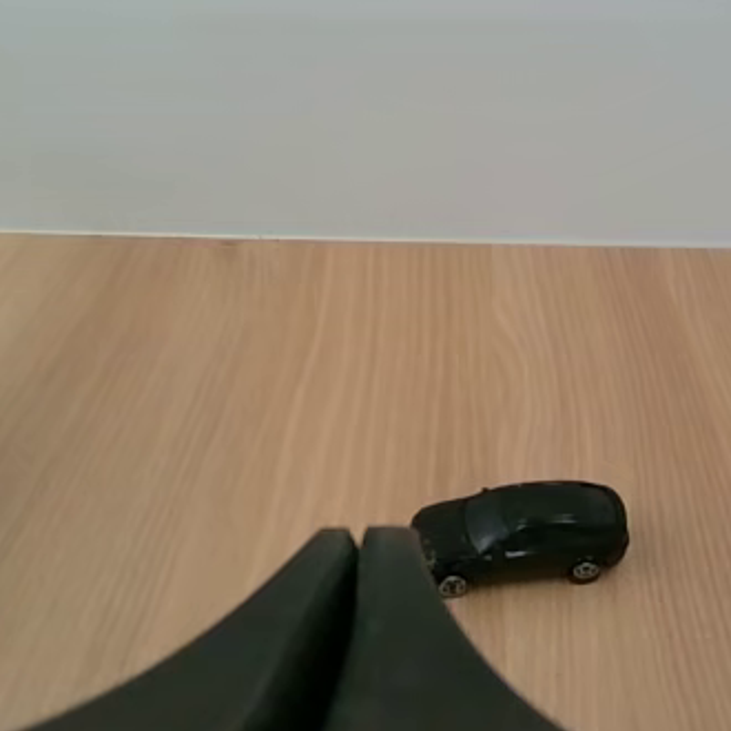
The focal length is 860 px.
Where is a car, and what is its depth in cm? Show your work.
Pixel: (521, 534)
Endpoints: (515, 484), (524, 578)
Size in the image = √((524 − 515)² + (578 − 484)²) = 94 px
True size ≈ 2.8 cm
Distance from the camera = focal length × true size / size in the image = 860 × 2.8 / 94 = 25.6 cm
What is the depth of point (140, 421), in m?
0.32
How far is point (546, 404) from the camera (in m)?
0.33
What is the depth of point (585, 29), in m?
0.37
